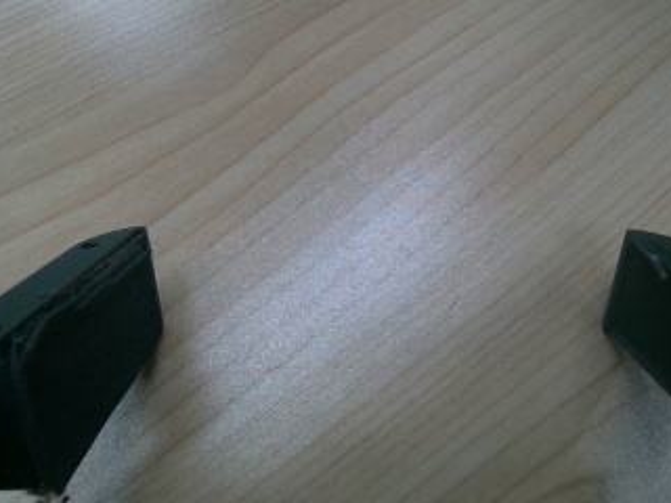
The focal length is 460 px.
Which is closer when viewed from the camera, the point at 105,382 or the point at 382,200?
the point at 105,382

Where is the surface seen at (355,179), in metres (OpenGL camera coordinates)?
(0.005, 0.018, -0.111)

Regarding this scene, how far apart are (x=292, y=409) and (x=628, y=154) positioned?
0.337 feet

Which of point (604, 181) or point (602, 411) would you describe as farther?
point (604, 181)

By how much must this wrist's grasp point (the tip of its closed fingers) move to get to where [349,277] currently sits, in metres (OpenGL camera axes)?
(-0.012, -0.004, 0.010)

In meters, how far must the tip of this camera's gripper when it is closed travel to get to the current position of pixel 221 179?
0.05

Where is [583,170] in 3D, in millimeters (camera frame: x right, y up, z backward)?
(62, 20, -111)

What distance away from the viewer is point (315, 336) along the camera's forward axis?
0.318 ft

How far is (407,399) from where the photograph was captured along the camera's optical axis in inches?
3.60

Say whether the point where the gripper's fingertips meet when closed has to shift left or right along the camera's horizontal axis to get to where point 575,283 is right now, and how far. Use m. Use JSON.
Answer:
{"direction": "right", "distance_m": 0.039}

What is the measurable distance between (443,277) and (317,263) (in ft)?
0.09

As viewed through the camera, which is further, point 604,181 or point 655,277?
point 604,181

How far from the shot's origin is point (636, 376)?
9.2 cm

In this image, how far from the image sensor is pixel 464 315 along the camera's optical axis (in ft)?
0.32

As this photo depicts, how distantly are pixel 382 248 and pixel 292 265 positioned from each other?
0.02 meters

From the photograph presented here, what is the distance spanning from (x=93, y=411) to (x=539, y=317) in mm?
86

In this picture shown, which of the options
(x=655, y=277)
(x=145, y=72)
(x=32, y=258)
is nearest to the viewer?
(x=655, y=277)

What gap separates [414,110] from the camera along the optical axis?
11.9 centimetres

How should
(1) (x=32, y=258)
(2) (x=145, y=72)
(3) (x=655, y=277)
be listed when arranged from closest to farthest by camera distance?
(3) (x=655, y=277) → (1) (x=32, y=258) → (2) (x=145, y=72)

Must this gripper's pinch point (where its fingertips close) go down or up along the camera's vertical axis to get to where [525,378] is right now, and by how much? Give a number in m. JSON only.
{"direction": "down", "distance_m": 0.024}

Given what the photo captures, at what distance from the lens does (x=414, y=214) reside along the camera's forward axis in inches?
4.22

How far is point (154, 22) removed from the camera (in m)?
0.13

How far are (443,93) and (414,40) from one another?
0.02 meters

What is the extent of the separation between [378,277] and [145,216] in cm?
5.6

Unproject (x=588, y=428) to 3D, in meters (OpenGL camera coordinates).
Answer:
(0.051, -0.036, -0.089)

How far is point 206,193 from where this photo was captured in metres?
0.11

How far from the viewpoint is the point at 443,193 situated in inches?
4.29
